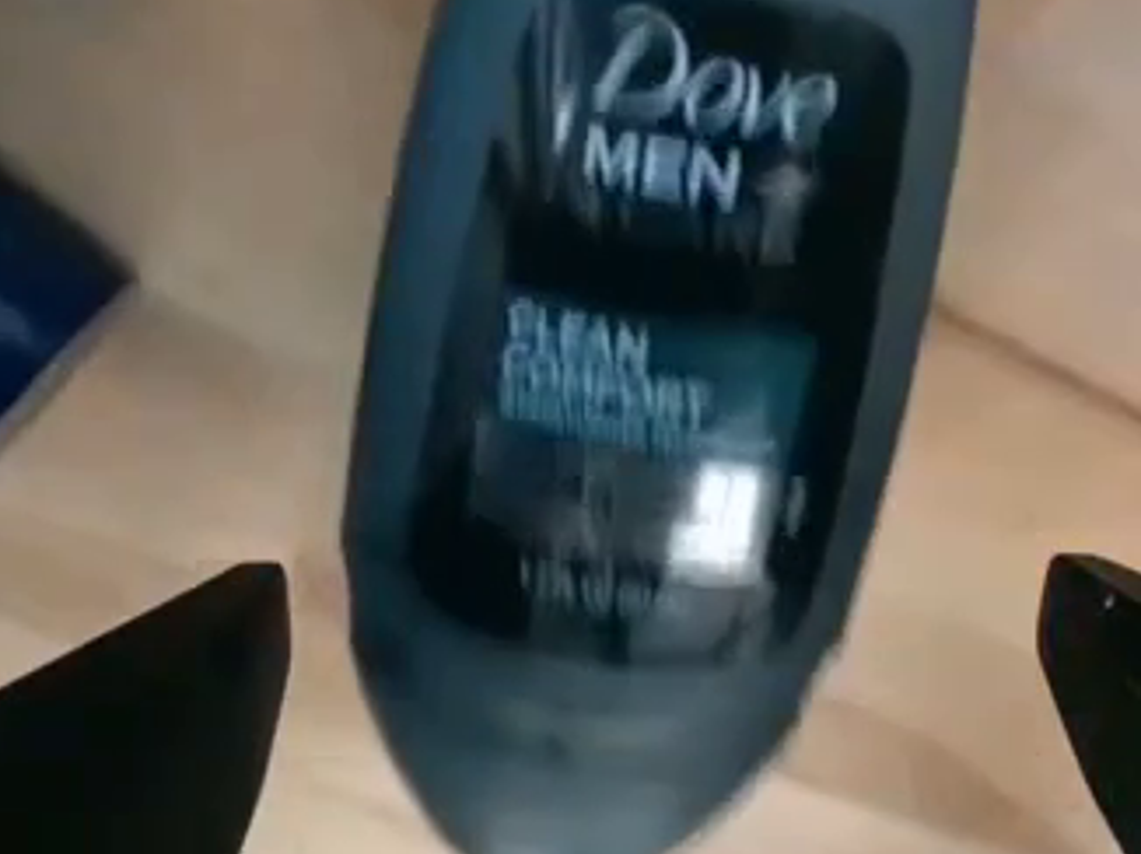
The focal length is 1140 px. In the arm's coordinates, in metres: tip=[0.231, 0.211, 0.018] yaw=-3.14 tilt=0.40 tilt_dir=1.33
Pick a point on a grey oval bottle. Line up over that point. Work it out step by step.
Grey oval bottle: pixel (645, 330)
Spot straight below the gripper: (690, 622)
Error right in the picture ≈ -0.006 m
Error up in the picture ≈ 0.038 m
Picture right, in the arm's axes = (cos(yaw), sin(yaw)) = (cos(-3.14), sin(-3.14)) = (-1.000, -0.002)
Picture up, in the arm's axes = (-sin(yaw), cos(yaw)) = (0.002, -1.000)
Move = error right × picture right + error up × picture up = -0.006 × (-1.000, -0.002) + 0.038 × (0.002, -1.000) = (0.006, -0.038) m
New position = tip + move = (0.231, 0.211) + (0.006, -0.038) = (0.237, 0.173) m
Length of the move = √(0.006² + (-0.038)²) = 0.038 m
Lined up before moving (within 0.02 m)? 0.038 ≥ 0.02, so no
